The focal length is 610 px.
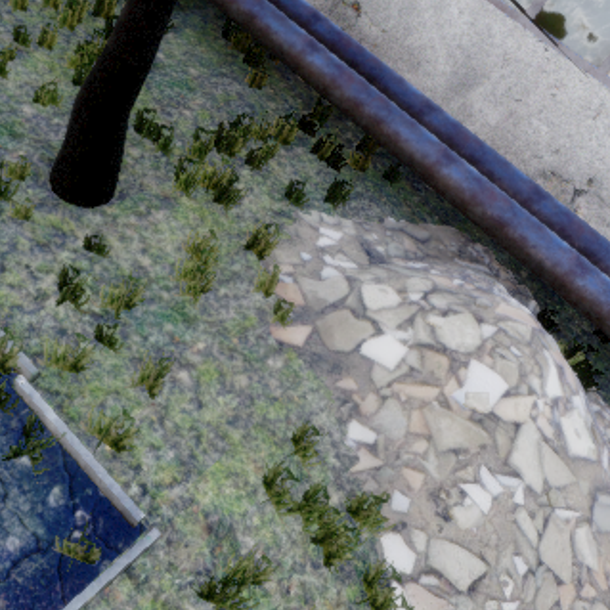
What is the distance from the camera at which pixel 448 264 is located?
28.7ft

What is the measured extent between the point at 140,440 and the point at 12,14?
21.1 feet

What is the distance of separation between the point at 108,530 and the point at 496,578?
342 centimetres

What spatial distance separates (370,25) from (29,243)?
7.08 meters

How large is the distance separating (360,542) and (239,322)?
2332mm

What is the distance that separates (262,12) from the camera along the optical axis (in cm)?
870

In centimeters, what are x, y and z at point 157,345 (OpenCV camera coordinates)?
(-143, 35, 595)

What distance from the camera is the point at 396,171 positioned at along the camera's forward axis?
9.57m

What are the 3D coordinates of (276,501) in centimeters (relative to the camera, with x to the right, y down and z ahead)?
(-27, 162, 555)

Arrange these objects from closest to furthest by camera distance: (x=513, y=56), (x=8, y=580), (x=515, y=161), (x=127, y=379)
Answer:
(x=8, y=580) < (x=127, y=379) < (x=513, y=56) < (x=515, y=161)

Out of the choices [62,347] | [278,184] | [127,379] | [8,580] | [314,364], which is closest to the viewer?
[8,580]

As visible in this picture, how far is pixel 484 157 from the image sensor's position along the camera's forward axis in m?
8.98

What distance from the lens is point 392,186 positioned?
31.8 ft

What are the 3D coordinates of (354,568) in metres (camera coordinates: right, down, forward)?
(0.39, 2.16, 5.65)

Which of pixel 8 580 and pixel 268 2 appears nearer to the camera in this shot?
pixel 8 580

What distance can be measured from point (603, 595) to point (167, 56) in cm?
862

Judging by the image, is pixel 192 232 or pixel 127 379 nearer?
pixel 127 379

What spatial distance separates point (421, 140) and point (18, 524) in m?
6.54

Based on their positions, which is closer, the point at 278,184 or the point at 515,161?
the point at 278,184

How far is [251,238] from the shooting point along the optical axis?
23.0 ft

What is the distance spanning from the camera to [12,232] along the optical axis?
5.87 m

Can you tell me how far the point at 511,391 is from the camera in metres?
6.59

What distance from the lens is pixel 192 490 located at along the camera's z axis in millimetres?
5325
